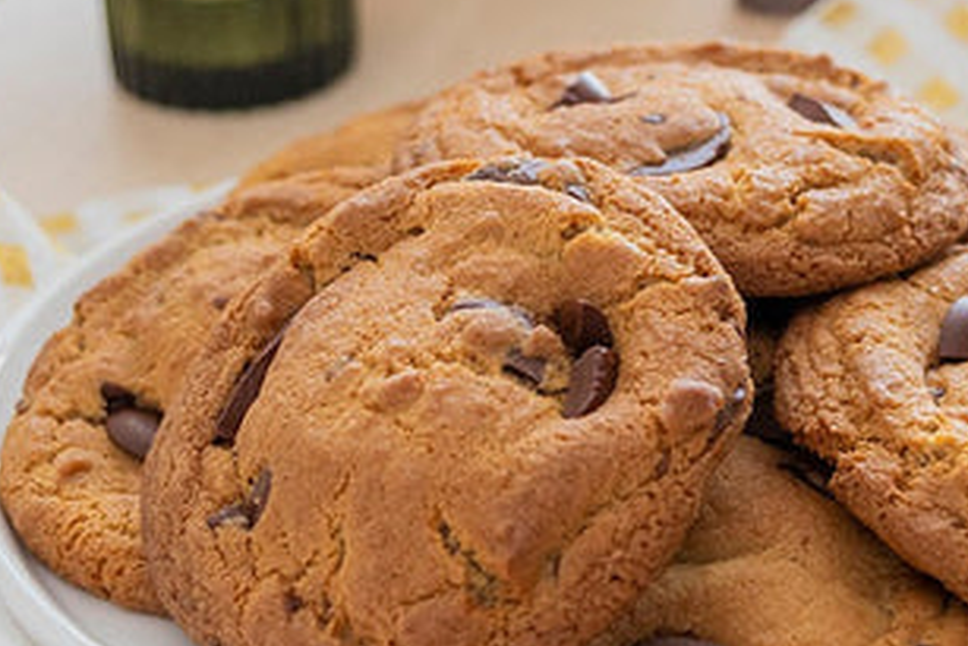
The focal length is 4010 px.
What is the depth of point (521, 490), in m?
0.534
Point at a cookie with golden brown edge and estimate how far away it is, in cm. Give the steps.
Position in the image: (446, 433)
Endpoints: (193, 634), (698, 244)
Size in the image = sqrt((698 - 193)^2 + (634 - 244)^2) = 638 px
True size: about 8.7 cm
Depth = focal length * true size / size in the image = 4010 * 8.7 / 638 = 54.7 cm
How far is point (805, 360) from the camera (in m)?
0.579
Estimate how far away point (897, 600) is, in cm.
56.3
